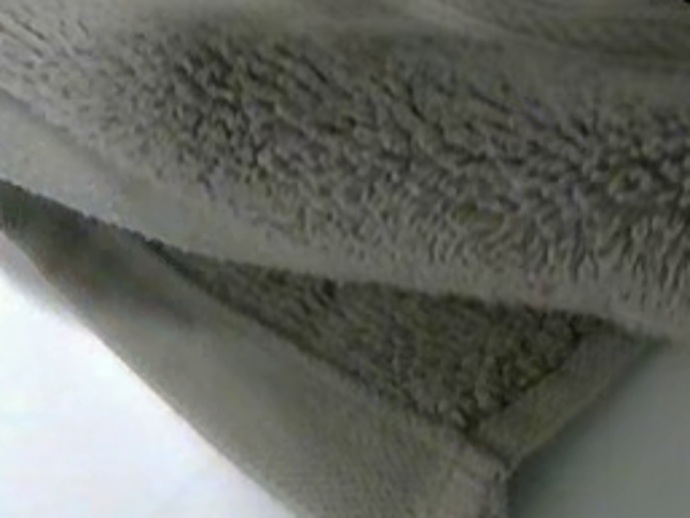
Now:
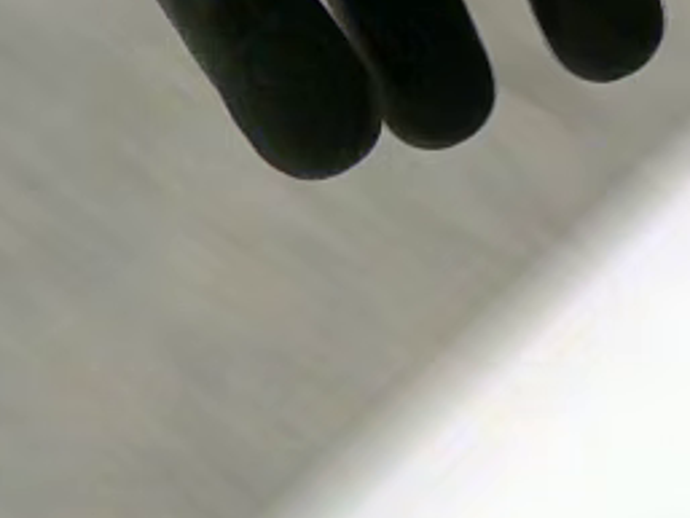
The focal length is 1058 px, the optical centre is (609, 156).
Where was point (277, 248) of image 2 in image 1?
out of view
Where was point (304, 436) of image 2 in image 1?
out of view
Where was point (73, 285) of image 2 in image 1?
out of view
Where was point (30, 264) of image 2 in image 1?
out of view
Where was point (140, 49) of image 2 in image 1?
out of view
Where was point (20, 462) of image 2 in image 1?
out of view
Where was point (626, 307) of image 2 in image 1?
out of view
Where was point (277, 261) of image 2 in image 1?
out of view
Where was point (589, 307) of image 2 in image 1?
out of view
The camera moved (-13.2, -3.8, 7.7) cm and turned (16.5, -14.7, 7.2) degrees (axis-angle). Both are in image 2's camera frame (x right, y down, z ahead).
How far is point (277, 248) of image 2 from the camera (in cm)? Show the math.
Match in image 1: out of view, so can't triangulate
Depth by eye: about 54.6 cm
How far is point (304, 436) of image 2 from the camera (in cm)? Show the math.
Match in image 1: out of view, so can't triangulate
Depth by eye: about 54.7 cm
